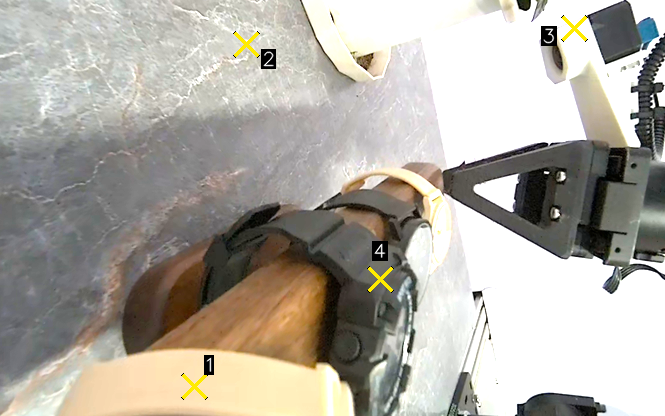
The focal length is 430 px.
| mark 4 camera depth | 13.4 cm. |
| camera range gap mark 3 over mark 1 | 16.5 cm. |
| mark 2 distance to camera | 26.1 cm. |
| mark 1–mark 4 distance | 6.9 cm. |
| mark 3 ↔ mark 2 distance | 18.9 cm. |
